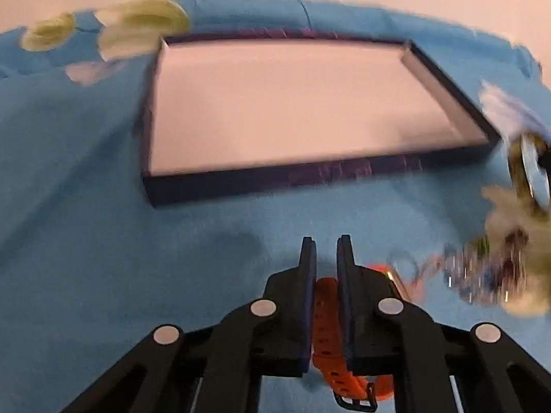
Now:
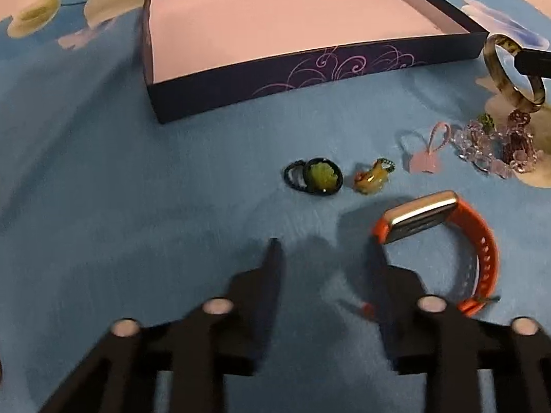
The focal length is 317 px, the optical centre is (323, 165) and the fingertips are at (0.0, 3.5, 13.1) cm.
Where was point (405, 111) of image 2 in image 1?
[404, 226]
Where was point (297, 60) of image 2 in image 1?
[299, 166]
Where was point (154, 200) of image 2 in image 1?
[141, 293]
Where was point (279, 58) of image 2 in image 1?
[281, 164]
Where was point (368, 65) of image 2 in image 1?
[373, 172]
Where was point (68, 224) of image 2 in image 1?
[55, 293]
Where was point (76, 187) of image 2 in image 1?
[65, 256]
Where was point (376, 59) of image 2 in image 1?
[381, 167]
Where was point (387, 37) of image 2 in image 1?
[396, 144]
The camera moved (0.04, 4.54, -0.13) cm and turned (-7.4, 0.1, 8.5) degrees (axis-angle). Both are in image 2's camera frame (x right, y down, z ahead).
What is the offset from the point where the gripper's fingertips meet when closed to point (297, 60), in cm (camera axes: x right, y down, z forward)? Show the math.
Same point in image 1: (299, 166)
Lens distortion: too large to triangulate
Estimated depth ≈ 19.3 cm
Right of the camera ≈ -1.7 cm
Down from the camera ≈ -6.7 cm
Offset = (right, down, depth) − fingertips = (-1.7, -6.7, 19.3) − (0.0, 3.5, 13.1) = (-1.7, -10.2, 6.2) cm
Would the fingertips close on that exact spot? no
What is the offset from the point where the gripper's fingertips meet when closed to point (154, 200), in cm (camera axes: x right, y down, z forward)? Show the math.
Same point in image 1: (141, 293)
Lens distortion: too large to triangulate
Estimated depth ≈ 14.8 cm
Right of the camera ≈ -8.9 cm
Down from the camera ≈ 1.9 cm
Offset = (right, down, depth) − fingertips = (-8.9, 1.9, 14.8) − (0.0, 3.5, 13.1) = (-8.9, -1.6, 1.7) cm
Would the fingertips close on that exact spot? no
